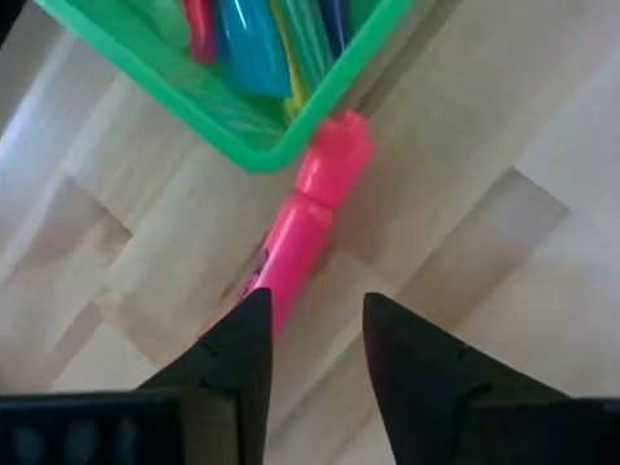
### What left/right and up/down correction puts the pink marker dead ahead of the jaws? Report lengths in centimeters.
That's 0.2 cm left and 1.9 cm up.

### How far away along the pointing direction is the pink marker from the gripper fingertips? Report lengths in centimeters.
Around 2.0 cm forward.

